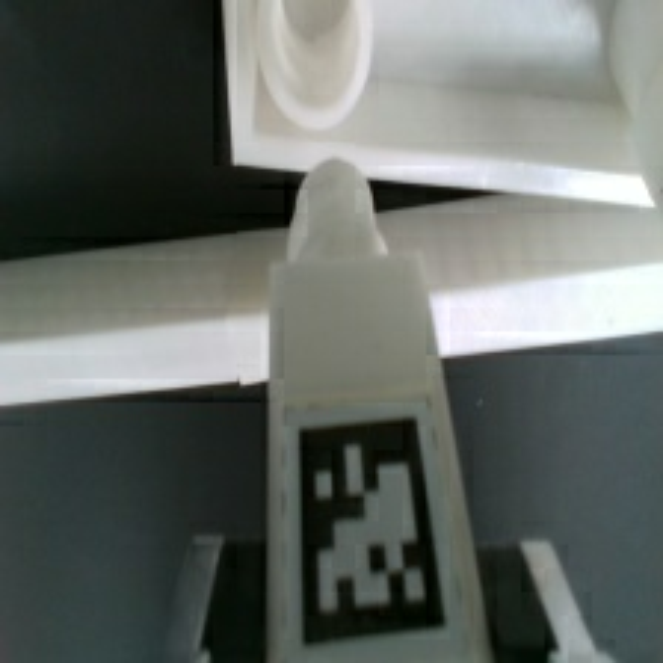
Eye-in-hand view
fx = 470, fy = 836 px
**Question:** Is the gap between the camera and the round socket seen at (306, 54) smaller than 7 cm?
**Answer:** Nope

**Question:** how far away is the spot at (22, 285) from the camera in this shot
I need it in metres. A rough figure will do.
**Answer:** Somewhere near 0.20 m.

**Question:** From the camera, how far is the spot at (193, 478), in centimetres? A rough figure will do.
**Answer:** Estimated at 27 cm.

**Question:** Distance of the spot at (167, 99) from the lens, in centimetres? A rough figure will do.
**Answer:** The depth is 18 cm.

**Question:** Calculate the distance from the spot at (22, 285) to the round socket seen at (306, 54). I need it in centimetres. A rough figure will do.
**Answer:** About 14 cm.

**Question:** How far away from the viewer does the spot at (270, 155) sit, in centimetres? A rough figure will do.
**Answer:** Its depth is about 15 cm.

